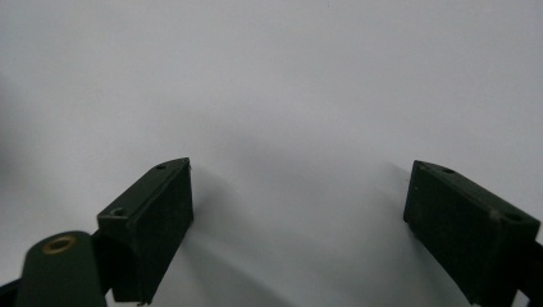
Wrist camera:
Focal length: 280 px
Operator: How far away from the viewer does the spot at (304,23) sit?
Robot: 0.156 m
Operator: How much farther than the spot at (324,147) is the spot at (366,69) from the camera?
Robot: 0.021 m
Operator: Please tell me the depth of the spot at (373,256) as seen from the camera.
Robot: 0.098 m
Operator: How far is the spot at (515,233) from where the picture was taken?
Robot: 0.057 m
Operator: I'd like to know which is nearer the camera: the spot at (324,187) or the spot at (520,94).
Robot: the spot at (324,187)
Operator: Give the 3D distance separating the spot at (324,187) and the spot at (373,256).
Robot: 0.030 m
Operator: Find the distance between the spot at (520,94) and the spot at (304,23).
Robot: 0.112 m
